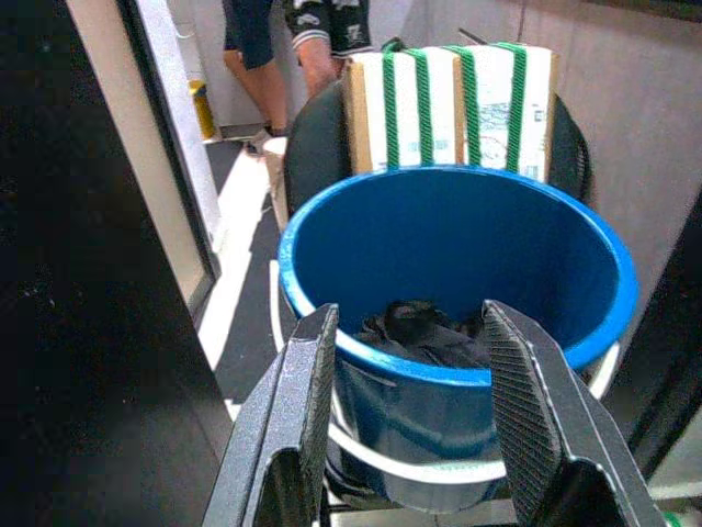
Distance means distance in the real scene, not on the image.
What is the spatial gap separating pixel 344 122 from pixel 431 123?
14.0cm

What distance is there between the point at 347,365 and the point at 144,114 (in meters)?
0.949

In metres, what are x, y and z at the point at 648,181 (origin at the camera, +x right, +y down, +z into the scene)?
(0.475, -0.132, 0.717)

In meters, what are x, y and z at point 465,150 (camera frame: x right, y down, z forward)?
(0.126, -0.129, 0.511)

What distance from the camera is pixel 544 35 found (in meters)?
1.007

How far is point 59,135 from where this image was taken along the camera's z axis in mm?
362

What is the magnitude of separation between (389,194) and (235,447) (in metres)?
0.450

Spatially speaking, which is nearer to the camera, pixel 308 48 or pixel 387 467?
pixel 387 467

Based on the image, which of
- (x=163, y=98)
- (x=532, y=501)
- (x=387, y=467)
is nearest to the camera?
(x=532, y=501)

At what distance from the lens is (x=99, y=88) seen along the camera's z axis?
43.6cm

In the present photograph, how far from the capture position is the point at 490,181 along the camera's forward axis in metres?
0.485

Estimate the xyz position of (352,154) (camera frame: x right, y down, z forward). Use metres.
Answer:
(-0.004, -0.126, 0.517)

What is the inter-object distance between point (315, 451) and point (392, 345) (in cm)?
41.2

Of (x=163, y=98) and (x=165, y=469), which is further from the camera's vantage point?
(x=163, y=98)

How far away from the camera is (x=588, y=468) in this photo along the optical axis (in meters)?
0.064

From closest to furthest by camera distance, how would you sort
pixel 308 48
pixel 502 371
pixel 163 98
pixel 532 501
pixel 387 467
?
1. pixel 532 501
2. pixel 502 371
3. pixel 387 467
4. pixel 163 98
5. pixel 308 48

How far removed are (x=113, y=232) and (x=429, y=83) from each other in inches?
14.35

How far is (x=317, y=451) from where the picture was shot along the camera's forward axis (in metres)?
0.078

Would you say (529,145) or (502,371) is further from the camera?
(529,145)

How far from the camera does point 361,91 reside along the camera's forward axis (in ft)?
1.593

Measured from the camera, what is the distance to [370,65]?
18.93 inches

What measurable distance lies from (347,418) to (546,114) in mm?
402

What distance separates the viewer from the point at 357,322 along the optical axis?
1.837 feet
